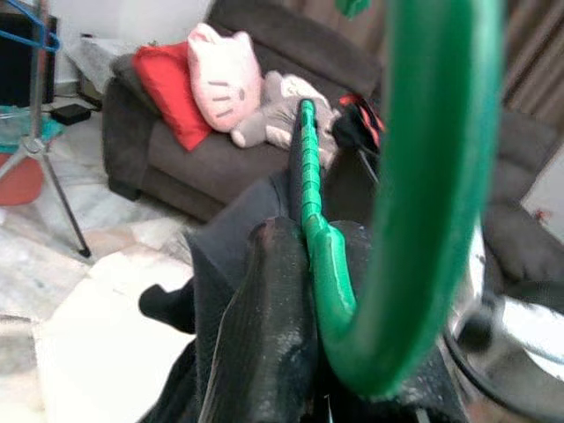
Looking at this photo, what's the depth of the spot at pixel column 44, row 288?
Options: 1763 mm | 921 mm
921 mm

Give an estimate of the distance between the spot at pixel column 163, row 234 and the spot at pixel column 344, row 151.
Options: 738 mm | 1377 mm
738 mm

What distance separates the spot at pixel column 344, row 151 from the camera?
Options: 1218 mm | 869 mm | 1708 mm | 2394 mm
869 mm

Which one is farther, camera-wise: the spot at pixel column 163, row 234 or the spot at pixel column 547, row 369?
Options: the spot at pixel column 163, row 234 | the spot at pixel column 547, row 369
the spot at pixel column 163, row 234

